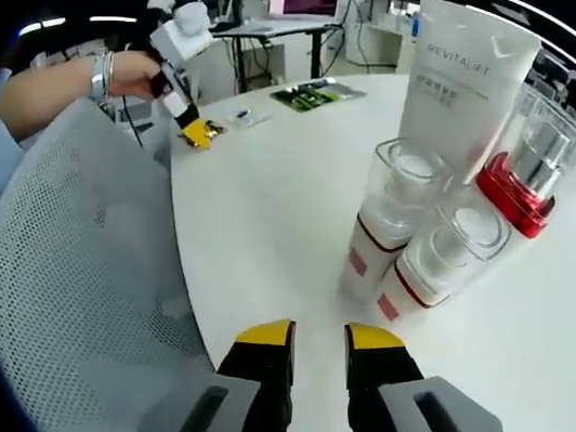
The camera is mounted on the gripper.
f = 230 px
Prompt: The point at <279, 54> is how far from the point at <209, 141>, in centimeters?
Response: The Euclidean distance from the point at <209, 141> to the point at <279, 54> measures 169.8 centimeters.

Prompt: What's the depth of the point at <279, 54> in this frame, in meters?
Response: Relative to the camera, the point at <279, 54> sits at a depth of 1.522 meters.

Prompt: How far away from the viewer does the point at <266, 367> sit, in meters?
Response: Looking through the camera, the point at <266, 367> is about 0.068 meters away.

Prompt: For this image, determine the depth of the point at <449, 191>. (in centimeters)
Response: The point at <449, 191> sits 6.8 centimeters from the camera.

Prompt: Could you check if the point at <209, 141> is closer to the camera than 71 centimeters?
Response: yes

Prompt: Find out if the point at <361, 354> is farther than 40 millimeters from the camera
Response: yes

